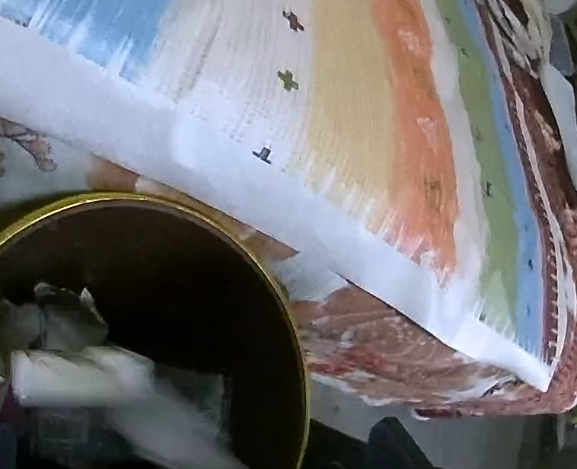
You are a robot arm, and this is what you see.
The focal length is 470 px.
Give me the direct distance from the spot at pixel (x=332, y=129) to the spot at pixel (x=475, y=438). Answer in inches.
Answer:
73.4 in.
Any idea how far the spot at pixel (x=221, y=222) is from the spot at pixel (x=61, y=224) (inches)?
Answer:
3.9 in.
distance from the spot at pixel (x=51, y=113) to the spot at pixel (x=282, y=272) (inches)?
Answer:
7.8 in.
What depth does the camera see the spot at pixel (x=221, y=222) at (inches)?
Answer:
11.4 in.
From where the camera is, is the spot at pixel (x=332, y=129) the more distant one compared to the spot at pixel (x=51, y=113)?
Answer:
Yes.
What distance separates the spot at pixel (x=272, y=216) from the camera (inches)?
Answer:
11.5 in.
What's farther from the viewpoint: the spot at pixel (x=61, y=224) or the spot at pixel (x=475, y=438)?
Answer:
The spot at pixel (x=475, y=438).
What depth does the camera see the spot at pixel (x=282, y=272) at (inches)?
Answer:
13.4 in.
